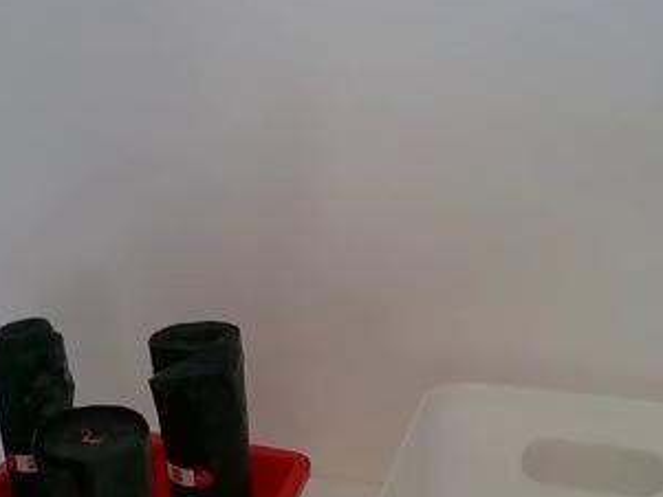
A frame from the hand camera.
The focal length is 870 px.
Find the depth of pixel 265,51.
Options: 545 millimetres | 387 millimetres
545 millimetres
Range to pixel 62,91?
Options: 297 millimetres | 583 millimetres | 1144 millimetres
583 millimetres
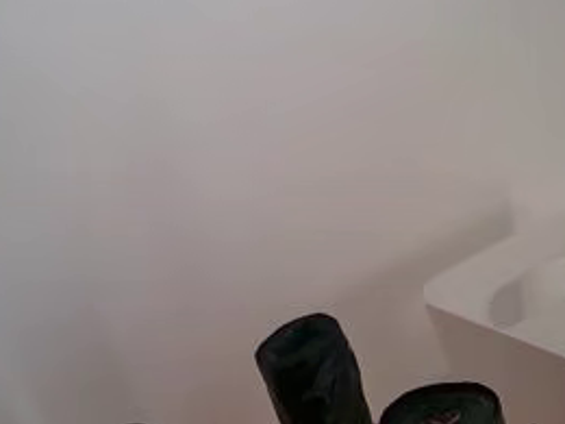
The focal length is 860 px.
Find the depth of pixel 129,90.
Options: 199 millimetres | 317 millimetres | 506 millimetres
506 millimetres
Range to pixel 472,88?
Options: 289 millimetres | 624 millimetres | 1345 millimetres | 2901 millimetres
624 millimetres
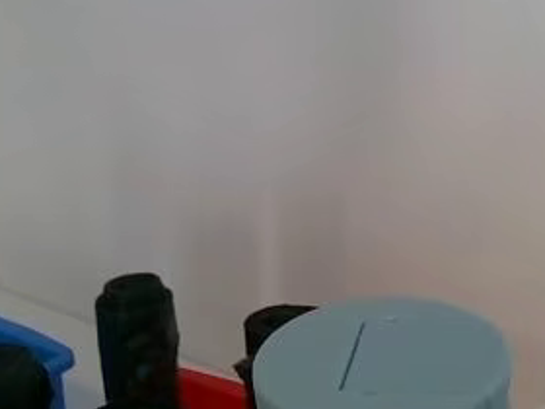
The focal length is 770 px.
Find the depth of pixel 378,28.
Options: 816 millimetres | 2439 millimetres | 472 millimetres | 1410 millimetres
472 millimetres
Range to pixel 273,8?
Options: 510 millimetres | 1015 millimetres
510 millimetres
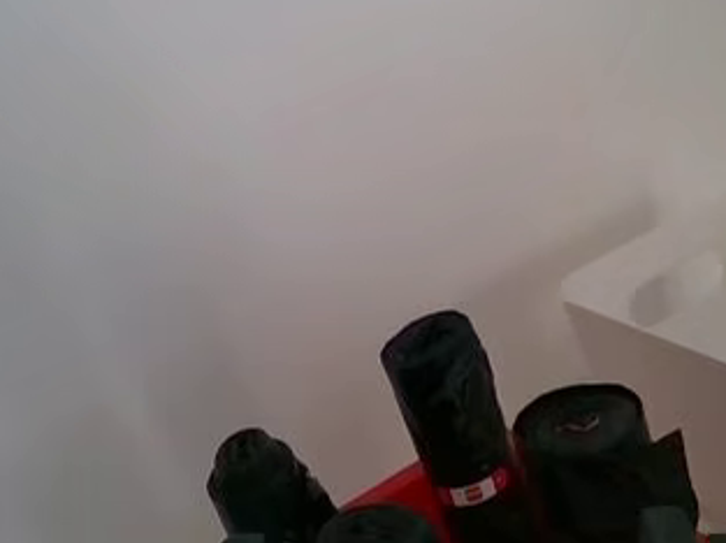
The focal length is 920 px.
Find the depth of pixel 664,381.
Options: 206 millimetres | 993 millimetres | 452 millimetres
452 millimetres
Range to pixel 557,462?
Options: 62 millimetres | 298 millimetres | 136 millimetres | 29 millimetres
298 millimetres
